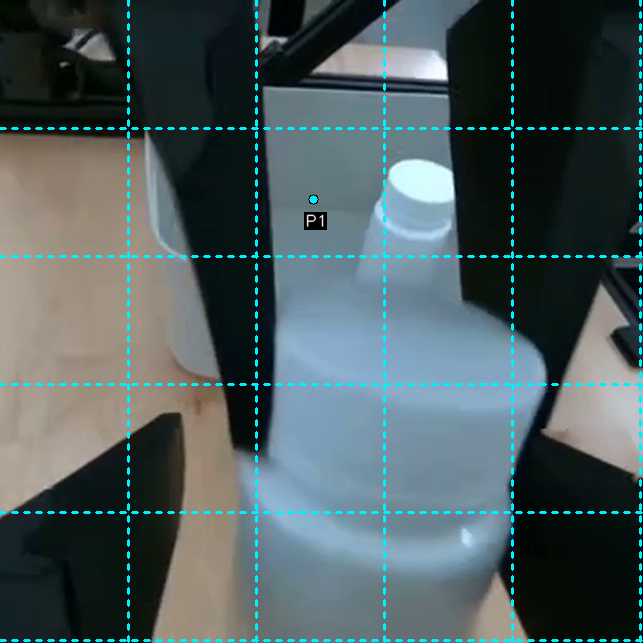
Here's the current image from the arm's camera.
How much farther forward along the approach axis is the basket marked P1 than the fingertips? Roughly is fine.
262 millimetres
